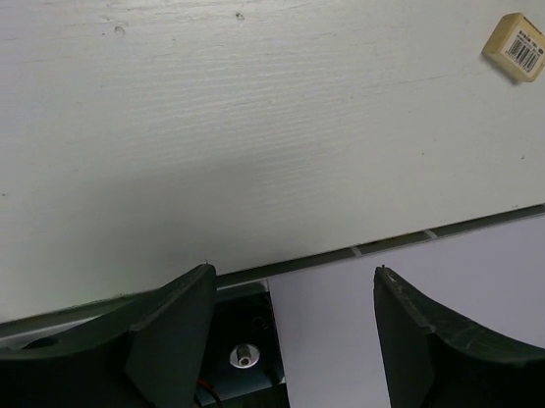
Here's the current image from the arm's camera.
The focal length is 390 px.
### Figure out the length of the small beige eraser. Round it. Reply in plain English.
Looks like 3 centimeters.

